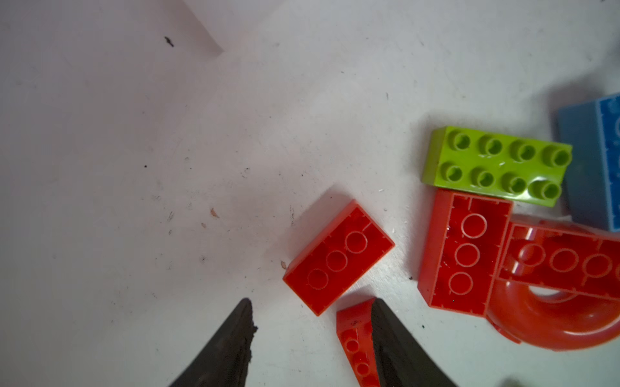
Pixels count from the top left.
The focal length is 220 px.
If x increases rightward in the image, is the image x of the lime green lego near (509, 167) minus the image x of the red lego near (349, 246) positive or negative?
positive
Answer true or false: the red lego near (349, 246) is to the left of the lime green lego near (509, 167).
true
